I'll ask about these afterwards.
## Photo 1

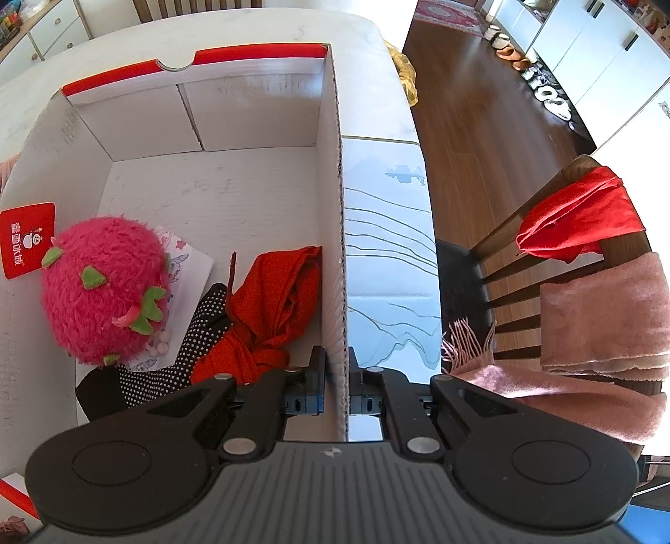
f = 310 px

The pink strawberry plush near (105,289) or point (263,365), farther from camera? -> Point (263,365)
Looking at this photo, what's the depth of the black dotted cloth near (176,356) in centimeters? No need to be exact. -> About 17cm
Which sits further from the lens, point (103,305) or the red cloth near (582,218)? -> The red cloth near (582,218)
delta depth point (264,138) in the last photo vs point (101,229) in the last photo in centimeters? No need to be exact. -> About 9cm
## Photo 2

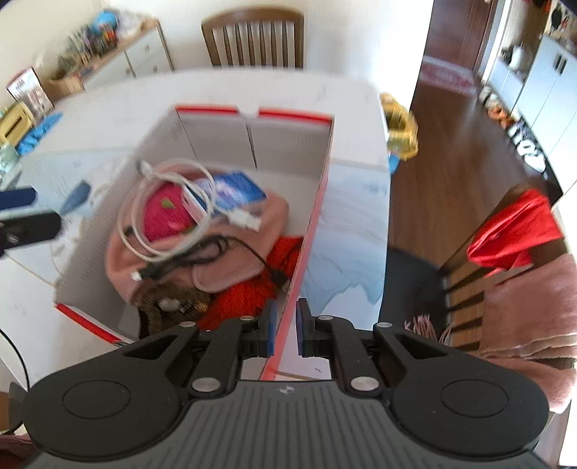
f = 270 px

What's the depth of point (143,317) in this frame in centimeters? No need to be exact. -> About 26cm
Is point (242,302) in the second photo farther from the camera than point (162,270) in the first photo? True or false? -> True
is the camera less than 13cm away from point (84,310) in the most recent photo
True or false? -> False
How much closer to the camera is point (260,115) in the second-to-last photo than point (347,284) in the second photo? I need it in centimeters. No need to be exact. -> 10cm
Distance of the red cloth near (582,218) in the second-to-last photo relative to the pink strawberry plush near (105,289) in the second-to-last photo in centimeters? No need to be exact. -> About 47cm
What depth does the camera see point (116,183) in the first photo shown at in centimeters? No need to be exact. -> About 20cm
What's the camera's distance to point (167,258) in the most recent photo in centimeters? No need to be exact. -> About 22cm
